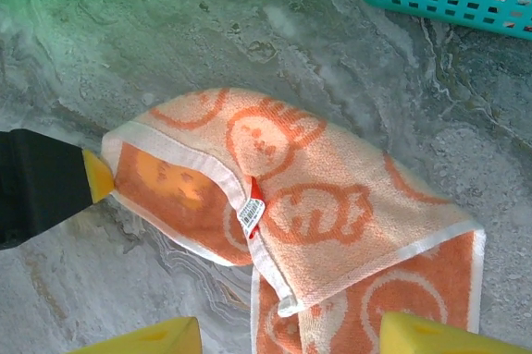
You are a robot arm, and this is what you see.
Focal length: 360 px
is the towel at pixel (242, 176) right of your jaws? No
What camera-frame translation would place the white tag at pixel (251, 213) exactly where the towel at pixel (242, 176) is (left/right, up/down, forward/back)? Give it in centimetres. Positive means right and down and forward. [-0.6, -2.3, 1.1]
